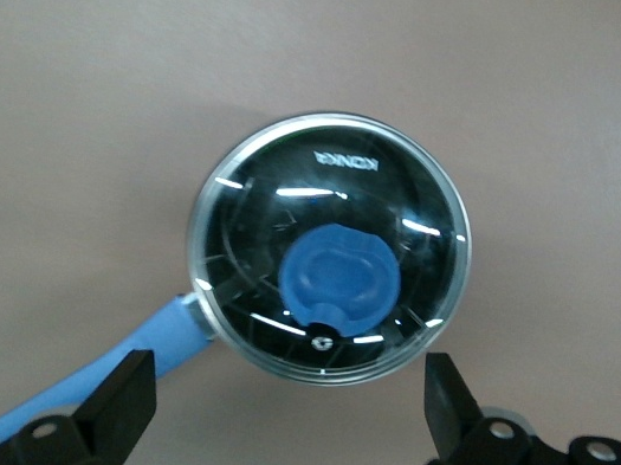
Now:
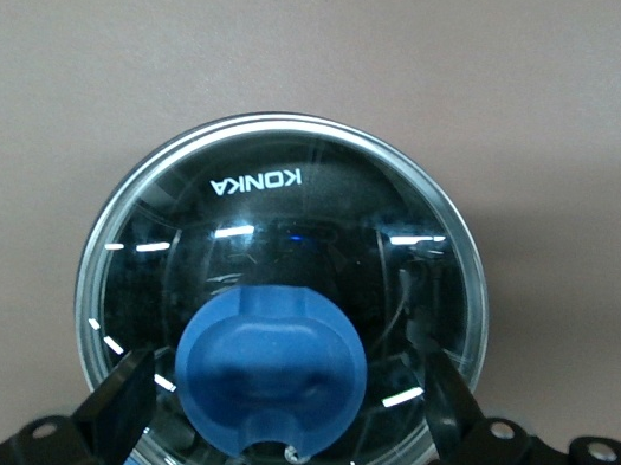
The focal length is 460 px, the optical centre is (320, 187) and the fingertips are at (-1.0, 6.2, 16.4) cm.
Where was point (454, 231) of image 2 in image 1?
[460, 231]
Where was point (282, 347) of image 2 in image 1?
[350, 269]
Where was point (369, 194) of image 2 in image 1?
[415, 190]
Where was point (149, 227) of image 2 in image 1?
[266, 170]
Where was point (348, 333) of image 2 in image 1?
[393, 270]
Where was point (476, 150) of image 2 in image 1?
[477, 175]
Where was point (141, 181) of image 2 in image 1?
[265, 138]
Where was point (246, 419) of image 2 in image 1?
[316, 305]
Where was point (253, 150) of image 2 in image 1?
[349, 138]
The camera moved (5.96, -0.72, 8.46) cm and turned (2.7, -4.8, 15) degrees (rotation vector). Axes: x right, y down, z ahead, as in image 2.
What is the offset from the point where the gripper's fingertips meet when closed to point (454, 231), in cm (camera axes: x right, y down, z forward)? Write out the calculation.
Same point in image 1: (460, 231)
Lens distortion: small
Without the rotation = (460, 231) rotated by (-2.7, 4.8, -15) degrees = (513, 210)
Parallax in x = 513 − 454 = 59 px
Pixels from centre = 513 − 320 = 193 px
Depth = (focal length × move right − pixels from centre × move ahead) ÷ parallax = (460 × 5.96 − 193 × 8.46) ÷ 59 = (2741.6 − 1632.78) ÷ 59 = 1108.82 ÷ 59 = 18.8 cm
Right of the camera = (x − centre x) × depth ÷ focal length = (454 − 320) × 18.8 ÷ 460 = 5.5 cm
Down from the camera = (y − centre y) × depth ÷ focal length = (231 − 187) × 18.8 ÷ 460 = 1.8 cm
From the fingertips = (right, down, depth) − fingertips = (5.5, 1.8, 18.8) − (-1.0, 6.2, 16.4) = (6.5, -4.4, 2.4) cm
Would closing now pinch that exact spot? no
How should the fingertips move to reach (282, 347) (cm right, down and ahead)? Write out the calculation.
Same point in image 1: (350, 269)
Lens distortion: small
Without the rotation = (350, 269) rotated by (-2.7, 4.8, -15) degrees = (413, 276)
Parallax in x = 413 − 282 = 131 px
Pixels from centre = 413 − 320 = 93 px
Depth = (focal length × move right − pixels from centre × move ahead) ÷ parallax = (460 × 5.96 − 93 × 8.46) ÷ 131 = (2741.6 − 786.78) ÷ 131 = 1954.82 ÷ 131 = 14.9 cm
Right of the camera = (x − centre x) × depth ÷ focal length = (282 − 320) × 14.9 ÷ 460 = -1.2 cm
Down from the camera = (y − centre y) × depth ÷ focal length = (347 − 187) × 14.9 ÷ 460 = 5.2 cm
From the fingertips = (right, down, depth) − fingertips = (-1.2, 5.2, 14.9) − (-1.0, 6.2, 16.4) = (-0.2, -1.0, -1.5) cm
Would closing now pinch that exact spot? maybe
